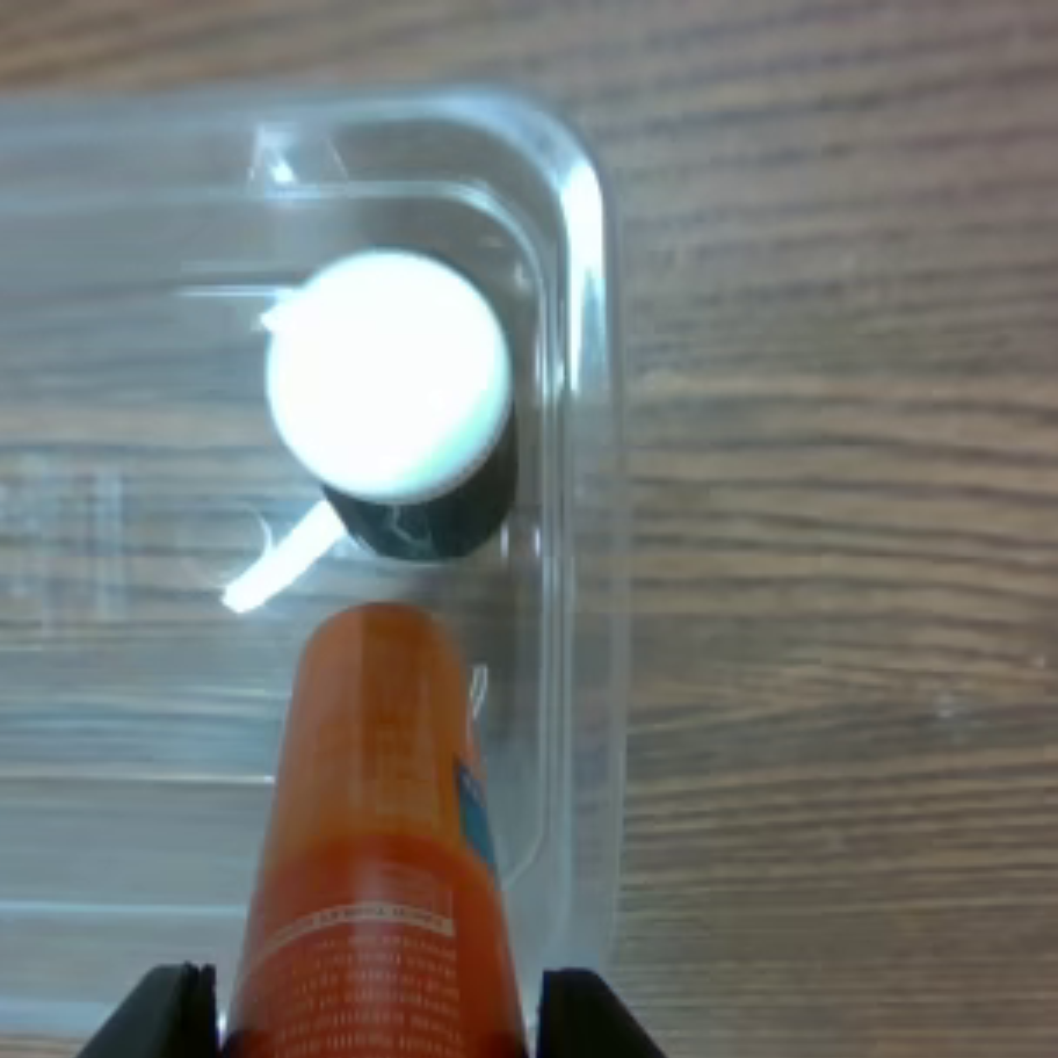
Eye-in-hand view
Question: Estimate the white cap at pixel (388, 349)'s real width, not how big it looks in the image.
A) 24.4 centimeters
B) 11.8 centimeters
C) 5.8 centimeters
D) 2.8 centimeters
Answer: D) 2.8 centimeters

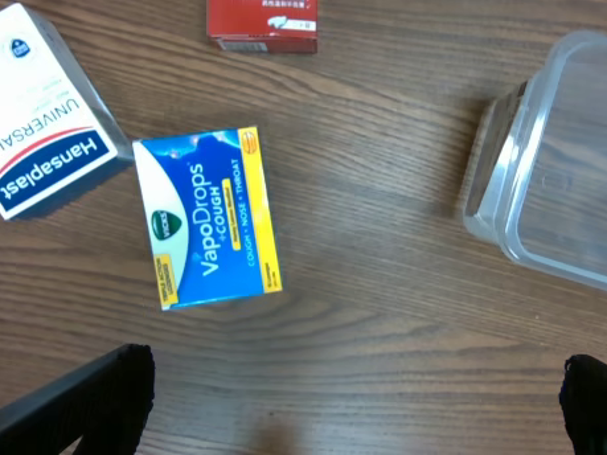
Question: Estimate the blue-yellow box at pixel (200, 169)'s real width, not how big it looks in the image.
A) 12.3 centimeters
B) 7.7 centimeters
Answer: B) 7.7 centimeters

